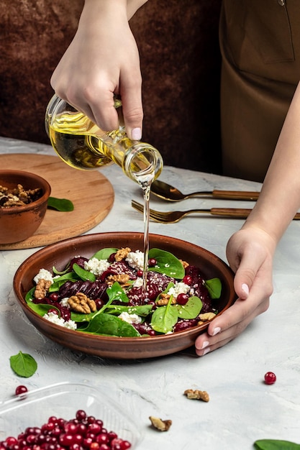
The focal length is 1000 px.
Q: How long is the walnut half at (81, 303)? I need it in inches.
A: 1.3in
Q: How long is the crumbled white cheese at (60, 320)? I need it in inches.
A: 1.4in
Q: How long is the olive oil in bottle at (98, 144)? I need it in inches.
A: 5.4in
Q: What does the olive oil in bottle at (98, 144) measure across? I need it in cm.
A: 8.1cm
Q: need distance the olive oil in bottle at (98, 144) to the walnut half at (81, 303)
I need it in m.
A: 0.175m
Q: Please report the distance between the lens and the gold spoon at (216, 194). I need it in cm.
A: 143.0cm
